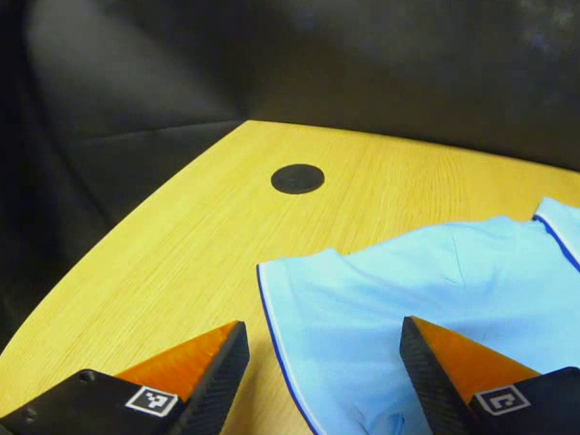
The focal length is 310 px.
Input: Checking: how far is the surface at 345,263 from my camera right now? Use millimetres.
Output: About 196 mm.
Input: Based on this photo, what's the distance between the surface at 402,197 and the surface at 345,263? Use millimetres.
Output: It comes to 108 mm.
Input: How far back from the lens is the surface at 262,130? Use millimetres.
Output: About 397 mm.
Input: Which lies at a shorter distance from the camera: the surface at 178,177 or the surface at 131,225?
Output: The surface at 131,225 is the nearer one.
